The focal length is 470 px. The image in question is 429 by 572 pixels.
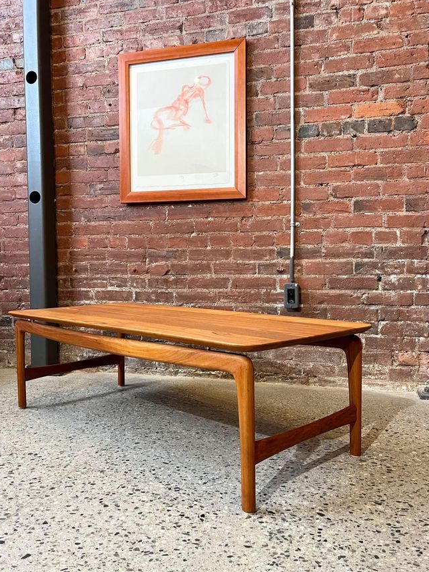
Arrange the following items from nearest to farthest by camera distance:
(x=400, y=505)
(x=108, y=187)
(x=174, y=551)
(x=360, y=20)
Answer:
1. (x=174, y=551)
2. (x=400, y=505)
3. (x=360, y=20)
4. (x=108, y=187)

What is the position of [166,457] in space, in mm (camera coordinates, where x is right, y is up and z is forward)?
(-166, -598, 1634)

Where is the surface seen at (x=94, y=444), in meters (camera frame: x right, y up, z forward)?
(-0.45, -0.59, 1.75)

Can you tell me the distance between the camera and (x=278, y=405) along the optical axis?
2223 millimetres

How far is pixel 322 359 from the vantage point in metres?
2.55

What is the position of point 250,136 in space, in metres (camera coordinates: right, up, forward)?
(0.20, 0.83, 2.58)

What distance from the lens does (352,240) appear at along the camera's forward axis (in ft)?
8.12

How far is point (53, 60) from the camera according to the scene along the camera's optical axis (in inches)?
114

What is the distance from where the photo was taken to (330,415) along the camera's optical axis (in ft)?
4.95

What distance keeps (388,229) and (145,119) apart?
151cm

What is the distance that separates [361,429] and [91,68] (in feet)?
8.27

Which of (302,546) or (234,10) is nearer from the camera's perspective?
(302,546)

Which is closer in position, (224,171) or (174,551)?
(174,551)

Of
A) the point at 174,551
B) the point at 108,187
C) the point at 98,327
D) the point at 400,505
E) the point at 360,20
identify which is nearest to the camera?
the point at 174,551

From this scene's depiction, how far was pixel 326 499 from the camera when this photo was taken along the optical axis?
4.41ft

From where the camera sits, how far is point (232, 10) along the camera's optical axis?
2.56 meters

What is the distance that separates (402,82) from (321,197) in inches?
26.9

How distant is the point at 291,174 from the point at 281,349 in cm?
96

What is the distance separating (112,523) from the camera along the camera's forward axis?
1.22m

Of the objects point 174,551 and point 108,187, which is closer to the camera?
point 174,551

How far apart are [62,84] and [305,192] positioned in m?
1.66

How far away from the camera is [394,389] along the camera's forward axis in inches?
96.5

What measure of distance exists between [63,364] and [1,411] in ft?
1.11
